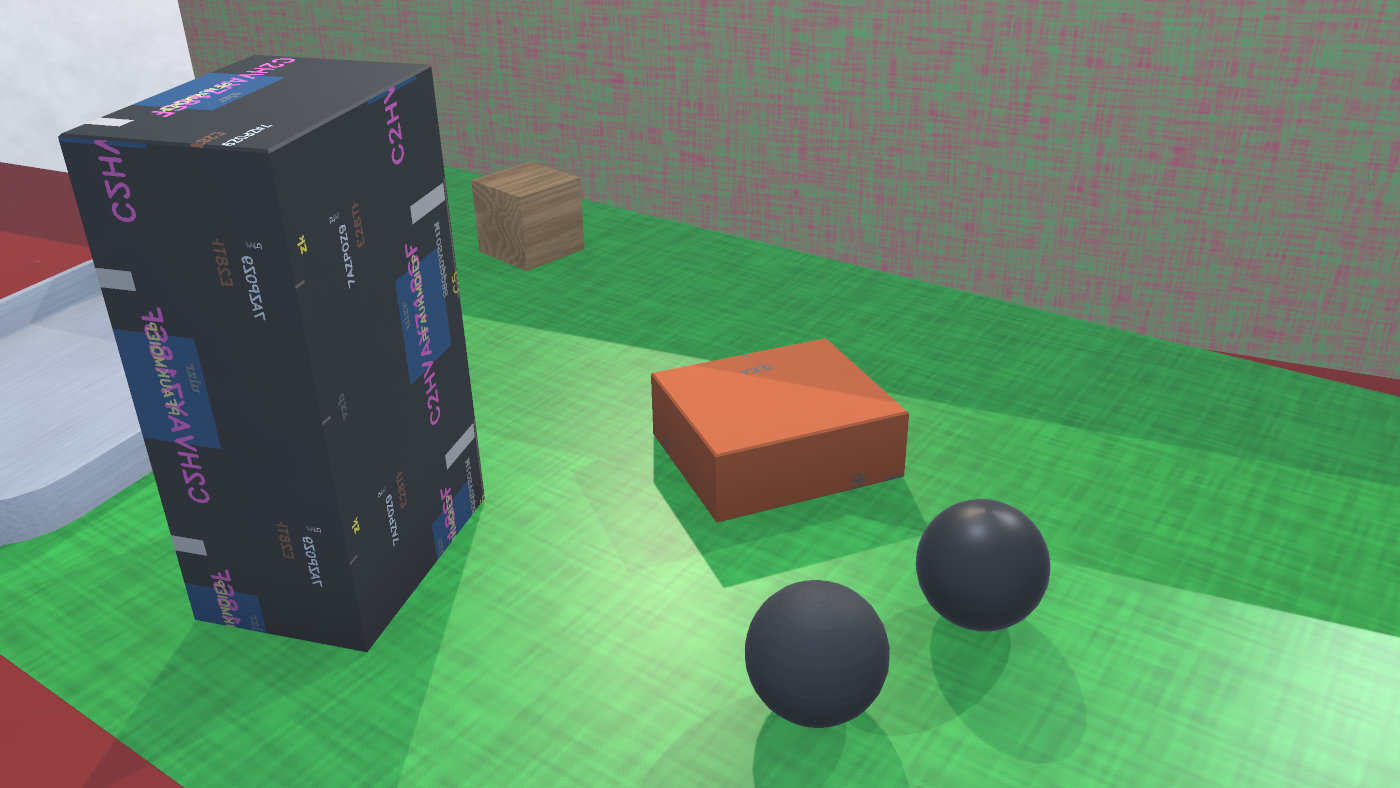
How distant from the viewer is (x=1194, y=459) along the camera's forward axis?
48.3cm

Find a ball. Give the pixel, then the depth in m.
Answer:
[983, 565], 0.370 m

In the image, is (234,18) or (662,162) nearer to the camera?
(662,162)

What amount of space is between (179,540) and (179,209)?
0.120 m

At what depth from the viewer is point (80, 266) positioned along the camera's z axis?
627 mm

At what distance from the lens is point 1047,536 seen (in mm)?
439

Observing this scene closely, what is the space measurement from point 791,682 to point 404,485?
0.488ft

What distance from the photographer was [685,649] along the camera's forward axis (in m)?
0.389

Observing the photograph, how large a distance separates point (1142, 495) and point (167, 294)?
0.351m

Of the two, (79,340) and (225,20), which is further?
(225,20)

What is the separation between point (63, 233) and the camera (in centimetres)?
72.3

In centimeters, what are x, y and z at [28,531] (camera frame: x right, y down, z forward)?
(-25.0, 5.1, 44.6)

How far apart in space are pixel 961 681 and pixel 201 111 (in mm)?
283

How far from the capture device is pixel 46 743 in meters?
0.357

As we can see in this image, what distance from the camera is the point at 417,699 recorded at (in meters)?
0.370

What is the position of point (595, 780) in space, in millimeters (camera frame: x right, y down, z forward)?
(-30, 110, 341)

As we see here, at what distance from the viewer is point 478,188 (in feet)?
2.179

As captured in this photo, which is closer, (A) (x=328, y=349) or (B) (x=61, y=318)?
(A) (x=328, y=349)
